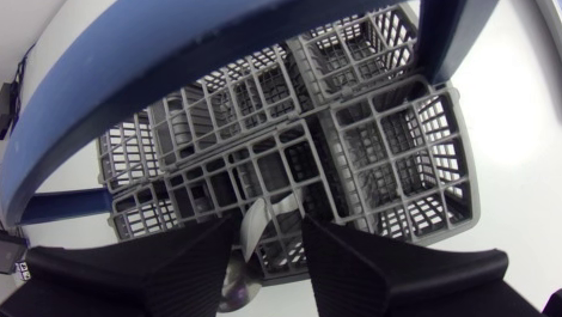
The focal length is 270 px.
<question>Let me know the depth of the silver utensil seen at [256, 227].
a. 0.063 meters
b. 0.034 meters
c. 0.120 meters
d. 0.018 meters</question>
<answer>c</answer>
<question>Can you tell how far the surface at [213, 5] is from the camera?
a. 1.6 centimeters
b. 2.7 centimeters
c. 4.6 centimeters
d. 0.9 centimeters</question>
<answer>b</answer>
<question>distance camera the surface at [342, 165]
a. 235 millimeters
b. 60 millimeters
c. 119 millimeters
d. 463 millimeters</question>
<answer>c</answer>
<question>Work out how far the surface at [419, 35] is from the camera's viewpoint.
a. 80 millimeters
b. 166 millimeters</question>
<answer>a</answer>
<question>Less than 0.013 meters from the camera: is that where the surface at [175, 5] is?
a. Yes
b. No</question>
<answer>b</answer>
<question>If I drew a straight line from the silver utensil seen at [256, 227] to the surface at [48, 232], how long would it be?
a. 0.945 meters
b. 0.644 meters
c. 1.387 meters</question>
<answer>b</answer>
